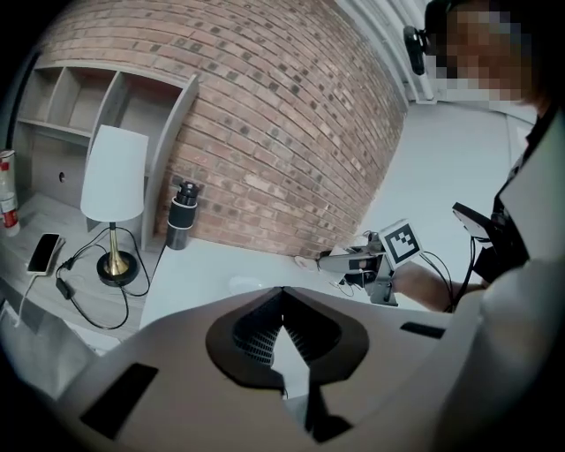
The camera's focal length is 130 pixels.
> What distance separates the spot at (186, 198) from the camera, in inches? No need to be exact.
15 inches
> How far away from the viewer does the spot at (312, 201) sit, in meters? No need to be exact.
0.77 meters
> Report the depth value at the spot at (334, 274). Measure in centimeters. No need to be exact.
24 centimeters
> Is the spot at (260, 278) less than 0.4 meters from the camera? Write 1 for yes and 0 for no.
0
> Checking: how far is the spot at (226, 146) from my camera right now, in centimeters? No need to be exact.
46 centimeters
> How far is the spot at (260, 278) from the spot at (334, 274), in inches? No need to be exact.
15 inches
